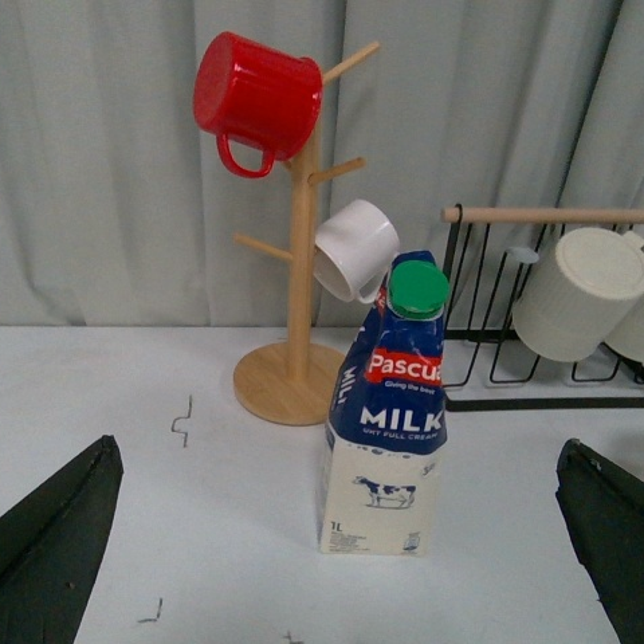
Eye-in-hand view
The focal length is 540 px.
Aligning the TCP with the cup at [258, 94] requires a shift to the left.
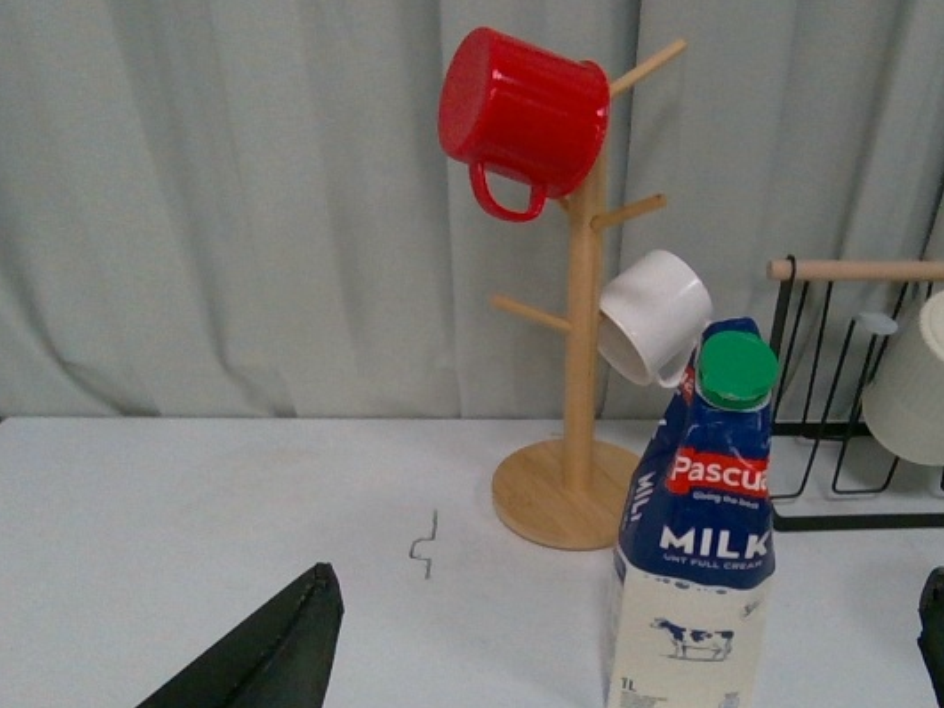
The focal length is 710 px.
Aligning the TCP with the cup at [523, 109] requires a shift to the left.
